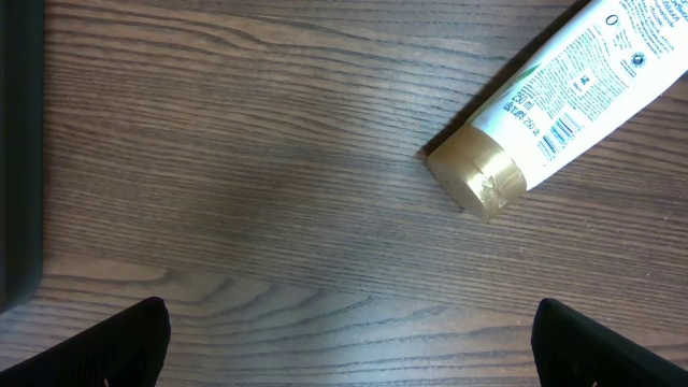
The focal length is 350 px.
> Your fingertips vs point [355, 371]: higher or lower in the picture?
Higher
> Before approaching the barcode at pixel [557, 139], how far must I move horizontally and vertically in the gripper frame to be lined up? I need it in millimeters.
Right 104 millimeters, then up 22 millimeters
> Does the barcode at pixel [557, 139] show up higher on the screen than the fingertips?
Yes
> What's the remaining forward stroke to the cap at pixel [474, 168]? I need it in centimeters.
9.0 centimeters
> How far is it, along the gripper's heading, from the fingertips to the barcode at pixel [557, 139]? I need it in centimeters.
9.4 centimeters
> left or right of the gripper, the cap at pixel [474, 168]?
Right
